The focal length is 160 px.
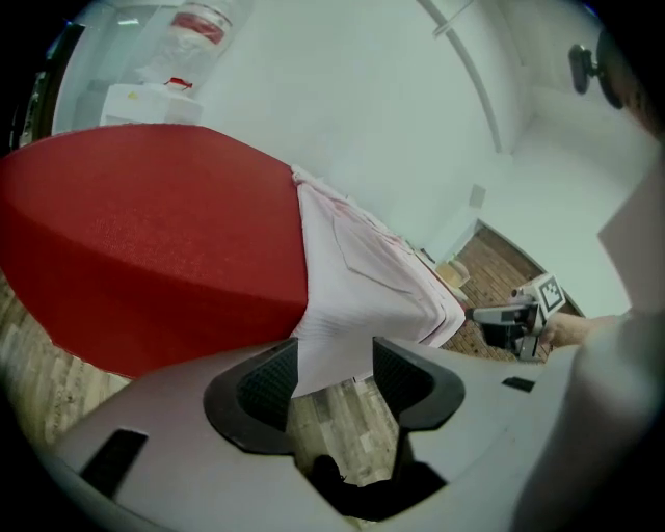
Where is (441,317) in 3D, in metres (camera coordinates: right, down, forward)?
(0.186, 0.096, 0.241)

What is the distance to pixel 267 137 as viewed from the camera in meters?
0.559

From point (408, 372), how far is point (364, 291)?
0.265 feet

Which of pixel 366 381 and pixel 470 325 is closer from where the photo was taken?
pixel 366 381

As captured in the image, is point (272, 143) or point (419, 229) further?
point (419, 229)

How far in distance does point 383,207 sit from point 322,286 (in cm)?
102.8

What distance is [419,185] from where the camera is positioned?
97.6 cm

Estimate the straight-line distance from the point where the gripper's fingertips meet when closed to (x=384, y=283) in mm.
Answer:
86

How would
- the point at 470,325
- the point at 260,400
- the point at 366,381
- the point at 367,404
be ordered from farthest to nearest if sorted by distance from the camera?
the point at 470,325, the point at 366,381, the point at 367,404, the point at 260,400

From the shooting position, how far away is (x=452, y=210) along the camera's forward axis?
4.123ft

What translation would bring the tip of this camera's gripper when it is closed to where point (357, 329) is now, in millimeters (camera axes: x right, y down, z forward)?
(11, 4, 19)

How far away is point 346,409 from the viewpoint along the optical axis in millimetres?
682

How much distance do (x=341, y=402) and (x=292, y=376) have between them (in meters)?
0.928

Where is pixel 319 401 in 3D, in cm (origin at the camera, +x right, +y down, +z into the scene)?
(-8.7, 71.6, 65.8)

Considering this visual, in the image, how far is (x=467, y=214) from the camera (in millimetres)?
1272

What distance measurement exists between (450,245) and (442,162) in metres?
0.810

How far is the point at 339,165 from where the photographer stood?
748 millimetres

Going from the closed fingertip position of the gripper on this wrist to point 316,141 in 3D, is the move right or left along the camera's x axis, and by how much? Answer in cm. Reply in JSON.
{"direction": "left", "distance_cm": 10.3}

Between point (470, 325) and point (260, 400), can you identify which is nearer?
point (260, 400)

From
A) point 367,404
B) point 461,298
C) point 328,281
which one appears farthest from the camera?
point 461,298

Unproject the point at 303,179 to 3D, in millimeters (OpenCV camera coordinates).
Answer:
(-73, -191, 328)

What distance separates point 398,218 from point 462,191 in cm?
77.7

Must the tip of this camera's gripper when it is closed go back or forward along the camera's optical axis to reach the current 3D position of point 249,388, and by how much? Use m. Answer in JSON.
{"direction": "back", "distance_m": 0.053}

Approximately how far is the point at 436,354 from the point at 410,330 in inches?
5.20

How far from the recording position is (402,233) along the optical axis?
1.223m

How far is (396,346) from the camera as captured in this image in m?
0.090

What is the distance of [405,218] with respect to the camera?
1.136m
